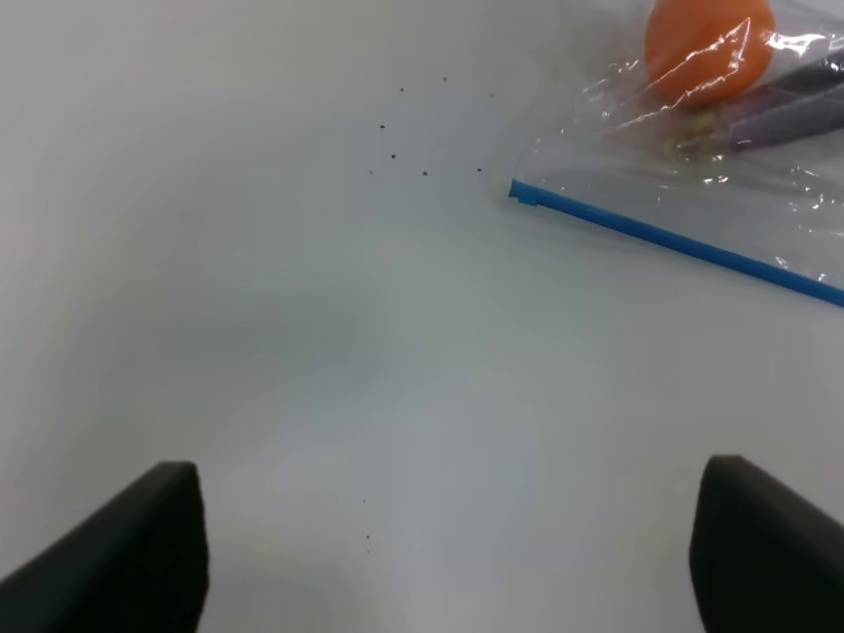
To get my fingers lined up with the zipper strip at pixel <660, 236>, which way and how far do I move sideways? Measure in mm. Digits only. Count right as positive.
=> 136
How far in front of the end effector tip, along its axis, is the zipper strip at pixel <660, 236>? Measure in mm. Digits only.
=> 357
